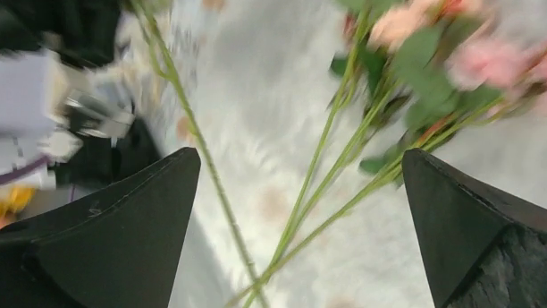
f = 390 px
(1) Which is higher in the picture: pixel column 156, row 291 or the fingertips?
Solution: The fingertips are higher in the picture.
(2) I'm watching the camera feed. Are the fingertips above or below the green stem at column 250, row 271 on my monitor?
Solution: In the picture, the fingertips are above the green stem at column 250, row 271.
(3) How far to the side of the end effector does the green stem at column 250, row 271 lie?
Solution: Measured left/right from the fingertips, the green stem at column 250, row 271 sits 6.4 centimetres left.
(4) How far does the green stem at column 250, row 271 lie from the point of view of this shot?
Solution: From where the picture was taken, the green stem at column 250, row 271 is about 47.7 centimetres away.
